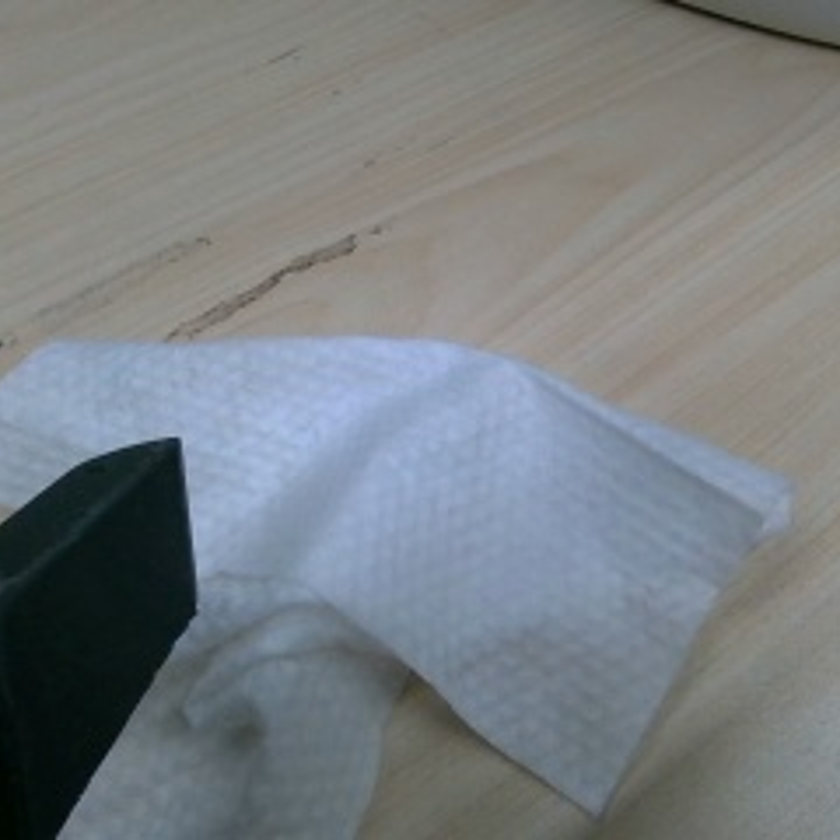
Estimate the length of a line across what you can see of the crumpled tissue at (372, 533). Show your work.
Real span ~ 8.1 cm
Opposite edges: (372, 341), (372, 792)
Span in pixels = 792 - 341 = 451 px
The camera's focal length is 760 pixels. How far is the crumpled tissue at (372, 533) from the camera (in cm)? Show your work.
Distance = focal length * real span / span in pixels = 760 * 8.1 / 451 = 13.6 cm
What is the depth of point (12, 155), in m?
0.215
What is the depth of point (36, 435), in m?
0.149
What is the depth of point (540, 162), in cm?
20.3
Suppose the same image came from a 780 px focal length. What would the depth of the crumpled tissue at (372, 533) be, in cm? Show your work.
Distance = focal length * real span / span in pixels = 780 * 8.1 / 451 = 14.0 cm
